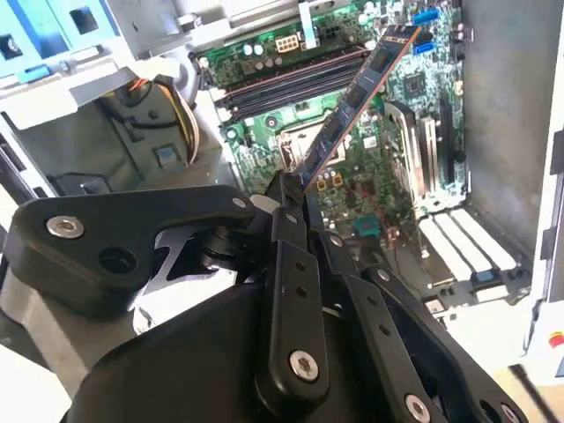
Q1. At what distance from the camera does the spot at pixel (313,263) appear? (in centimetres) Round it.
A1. 9 centimeters

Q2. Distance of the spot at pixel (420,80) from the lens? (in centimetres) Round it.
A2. 34 centimeters

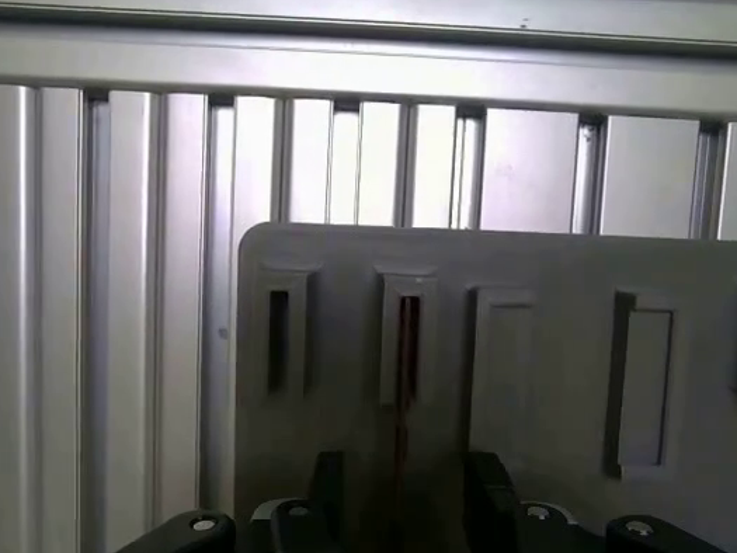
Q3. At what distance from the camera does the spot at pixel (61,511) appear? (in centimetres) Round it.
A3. 18 centimeters

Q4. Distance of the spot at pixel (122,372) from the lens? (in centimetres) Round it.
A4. 18 centimeters

